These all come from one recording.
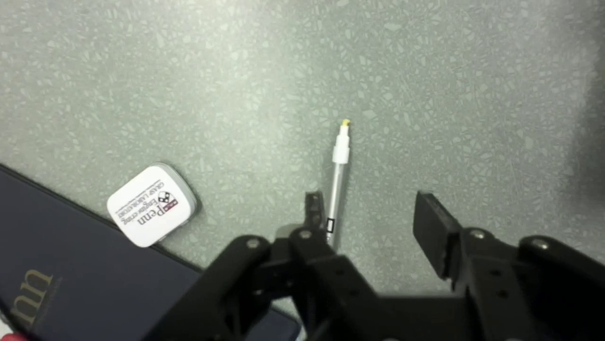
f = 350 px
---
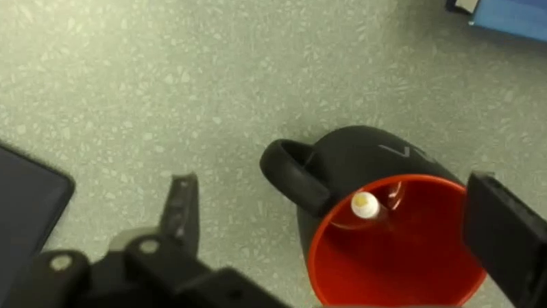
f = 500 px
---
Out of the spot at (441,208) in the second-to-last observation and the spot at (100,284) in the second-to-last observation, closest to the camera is the spot at (441,208) in the second-to-last observation.
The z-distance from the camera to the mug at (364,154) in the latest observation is 9.8 inches.
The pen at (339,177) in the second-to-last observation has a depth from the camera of 9.8 inches.
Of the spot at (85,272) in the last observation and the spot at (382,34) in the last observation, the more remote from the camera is the spot at (382,34) in the last observation.
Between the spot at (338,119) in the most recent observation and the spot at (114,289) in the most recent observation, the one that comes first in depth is the spot at (114,289) in the most recent observation.
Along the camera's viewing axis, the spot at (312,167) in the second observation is 10.7 inches out.
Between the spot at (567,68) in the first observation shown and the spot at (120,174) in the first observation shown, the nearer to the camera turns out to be the spot at (567,68) in the first observation shown.
